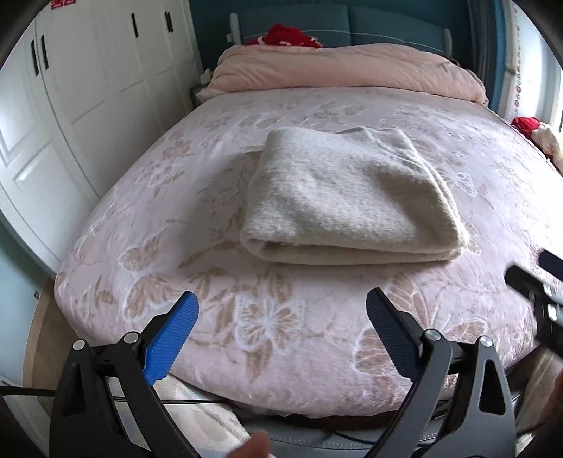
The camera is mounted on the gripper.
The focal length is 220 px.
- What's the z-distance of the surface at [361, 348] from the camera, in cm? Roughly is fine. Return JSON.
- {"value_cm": 15}
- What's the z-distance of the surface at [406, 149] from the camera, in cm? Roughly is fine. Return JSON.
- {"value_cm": 23}
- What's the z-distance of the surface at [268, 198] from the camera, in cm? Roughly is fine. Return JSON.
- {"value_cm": 19}
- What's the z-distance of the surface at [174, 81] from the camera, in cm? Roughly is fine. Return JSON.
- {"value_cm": 129}
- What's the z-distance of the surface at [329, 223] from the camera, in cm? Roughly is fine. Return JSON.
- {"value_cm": 18}
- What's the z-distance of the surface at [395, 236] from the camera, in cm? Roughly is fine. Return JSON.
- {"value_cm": 17}
